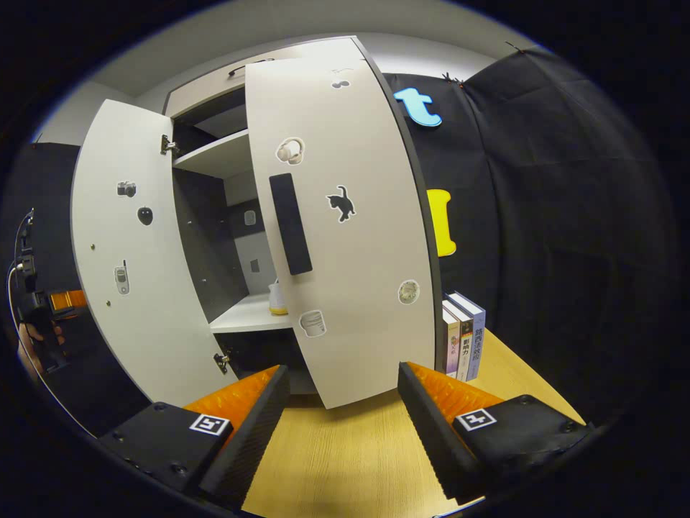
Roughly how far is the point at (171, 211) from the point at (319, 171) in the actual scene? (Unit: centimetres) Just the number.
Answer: 33.6
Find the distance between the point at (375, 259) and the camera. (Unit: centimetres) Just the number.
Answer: 36.9
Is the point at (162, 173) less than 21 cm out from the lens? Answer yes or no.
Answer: no
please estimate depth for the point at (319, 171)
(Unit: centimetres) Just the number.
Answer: 32.7
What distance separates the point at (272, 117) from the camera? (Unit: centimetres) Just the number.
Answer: 29.3
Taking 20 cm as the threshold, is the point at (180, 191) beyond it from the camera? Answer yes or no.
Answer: yes
